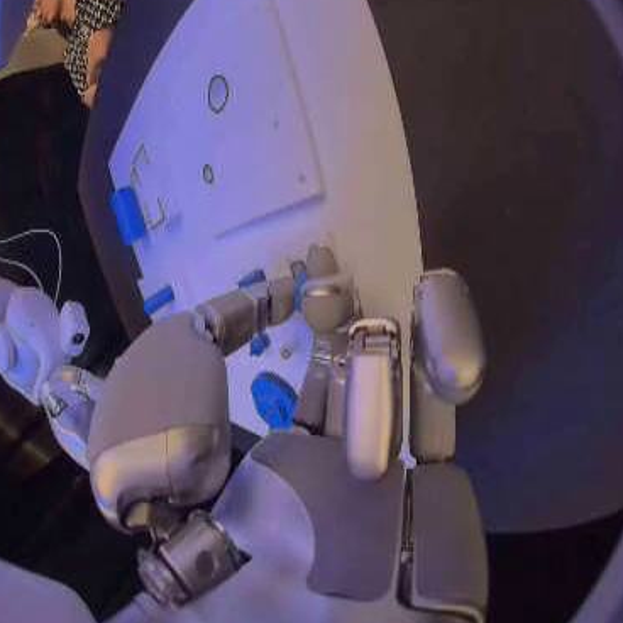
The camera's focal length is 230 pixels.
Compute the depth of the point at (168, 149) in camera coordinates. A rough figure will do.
7 in.

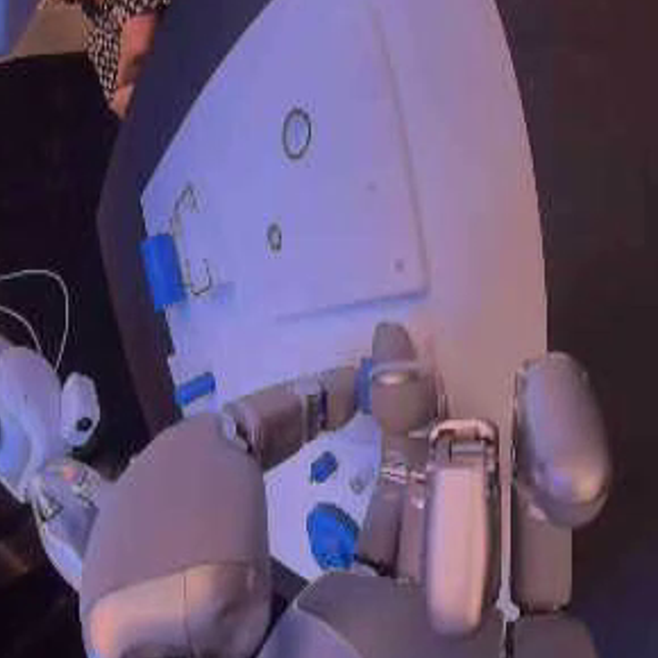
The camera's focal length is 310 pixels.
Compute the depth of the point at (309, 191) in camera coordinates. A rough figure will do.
6 in.

